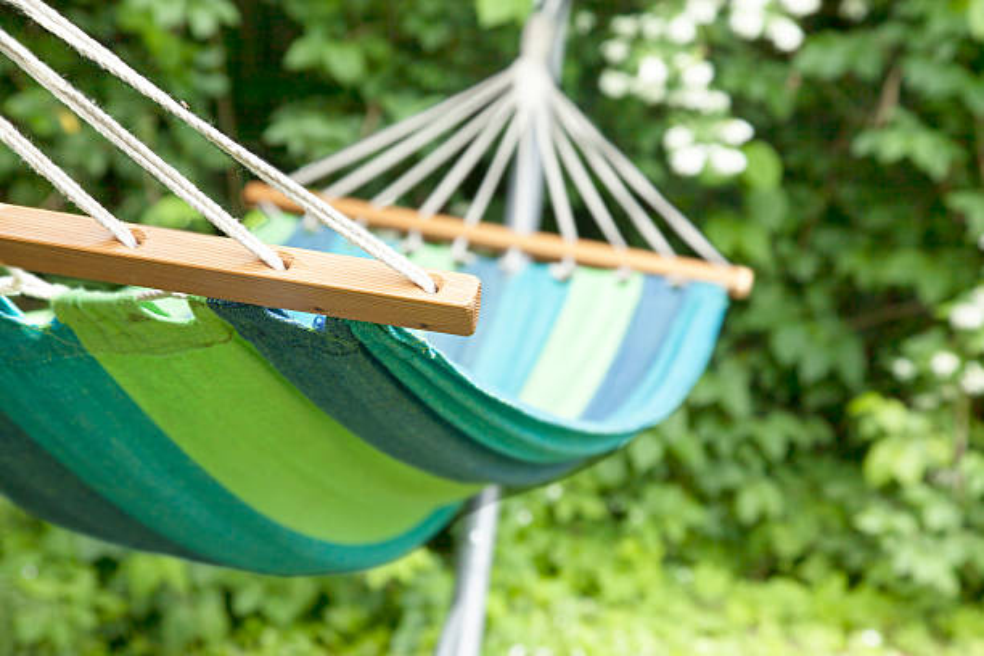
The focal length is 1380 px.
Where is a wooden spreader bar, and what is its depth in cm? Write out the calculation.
Pixel: (528, 245)
Edge pixels: (248, 192), (750, 283)
Apparent size = sqrt((750 - 248)^2 + (283 - 192)^2) = 510 px
Physical size: about 82.0 cm
Distance from the camera = focal length * physical size / apparent size = 1380 * 82.0 / 510 = 221.9 cm
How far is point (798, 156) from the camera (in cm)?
291.9
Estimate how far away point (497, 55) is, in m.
2.817
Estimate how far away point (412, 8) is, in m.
2.708
